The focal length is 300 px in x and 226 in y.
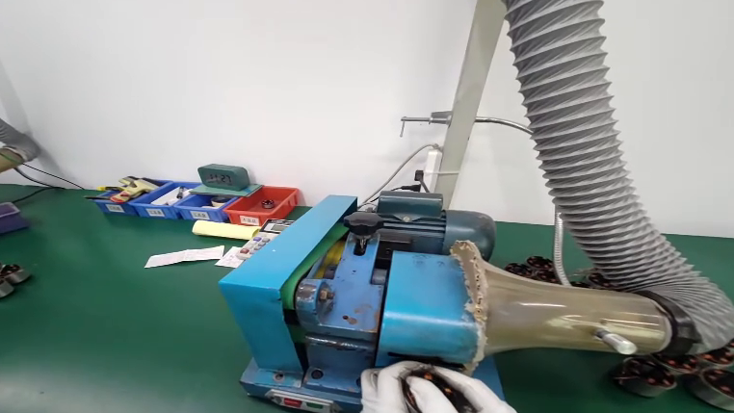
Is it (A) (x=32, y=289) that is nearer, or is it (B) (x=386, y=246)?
(B) (x=386, y=246)

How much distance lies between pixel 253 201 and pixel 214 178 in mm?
137

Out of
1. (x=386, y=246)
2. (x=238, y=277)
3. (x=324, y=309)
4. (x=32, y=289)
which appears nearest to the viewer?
(x=238, y=277)

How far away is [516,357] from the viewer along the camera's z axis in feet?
1.379

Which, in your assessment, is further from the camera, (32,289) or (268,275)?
(32,289)

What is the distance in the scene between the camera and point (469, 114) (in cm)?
59.5

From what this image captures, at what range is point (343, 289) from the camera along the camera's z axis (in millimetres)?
283

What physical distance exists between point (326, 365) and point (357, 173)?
2.106ft

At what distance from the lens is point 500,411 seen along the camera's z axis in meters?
0.194

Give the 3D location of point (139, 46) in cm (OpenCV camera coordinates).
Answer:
(-53.2, -48.8, 71.2)

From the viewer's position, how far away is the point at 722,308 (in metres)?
0.289

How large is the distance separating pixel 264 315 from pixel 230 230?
1.618ft

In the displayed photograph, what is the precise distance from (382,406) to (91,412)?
369 millimetres

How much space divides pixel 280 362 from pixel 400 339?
153 mm

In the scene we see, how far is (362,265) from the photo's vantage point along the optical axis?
1.043ft

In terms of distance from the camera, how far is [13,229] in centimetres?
68.7

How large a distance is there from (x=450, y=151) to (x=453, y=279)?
1.421 feet

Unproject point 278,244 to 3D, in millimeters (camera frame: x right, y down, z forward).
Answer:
(-93, 52, 297)

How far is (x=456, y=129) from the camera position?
0.620 meters

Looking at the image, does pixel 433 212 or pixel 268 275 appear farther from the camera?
pixel 433 212

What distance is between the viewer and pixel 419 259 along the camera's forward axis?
0.329 meters

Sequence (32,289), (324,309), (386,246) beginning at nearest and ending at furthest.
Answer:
(324,309), (386,246), (32,289)

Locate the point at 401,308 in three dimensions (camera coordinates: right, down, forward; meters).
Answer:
(0.028, 0.112, 0.240)
